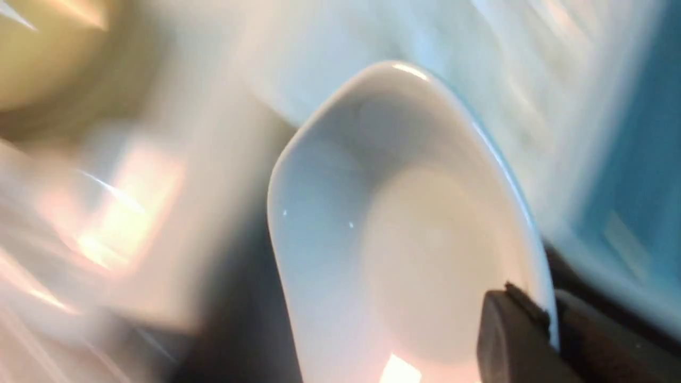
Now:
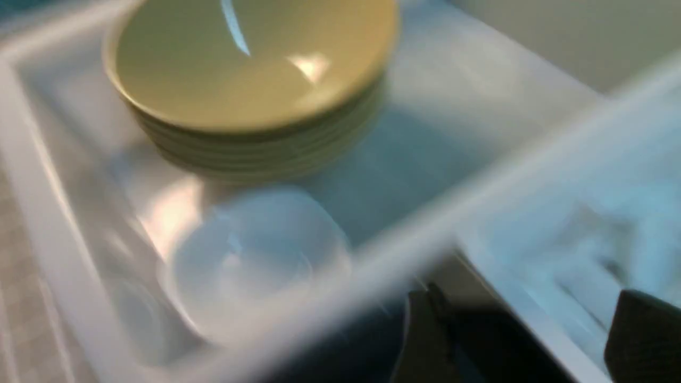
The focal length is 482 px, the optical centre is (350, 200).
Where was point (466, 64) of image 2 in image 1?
out of view
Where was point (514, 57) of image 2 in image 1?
out of view
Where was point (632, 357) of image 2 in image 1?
on the gripper
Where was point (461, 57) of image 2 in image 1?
out of view
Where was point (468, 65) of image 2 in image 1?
out of view
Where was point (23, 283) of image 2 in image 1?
out of view
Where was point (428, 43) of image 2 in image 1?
out of view
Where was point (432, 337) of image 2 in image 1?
on the gripper
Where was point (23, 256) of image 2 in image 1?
out of view
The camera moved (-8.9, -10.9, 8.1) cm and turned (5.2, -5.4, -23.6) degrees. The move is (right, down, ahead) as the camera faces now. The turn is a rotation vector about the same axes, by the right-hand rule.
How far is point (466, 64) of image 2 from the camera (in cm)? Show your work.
Match in image 1: out of view, so can't triangulate
Estimated depth ≈ 51.1 cm
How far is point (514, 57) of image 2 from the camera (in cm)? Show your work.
Match in image 1: out of view, so can't triangulate
Estimated depth ≈ 51.2 cm
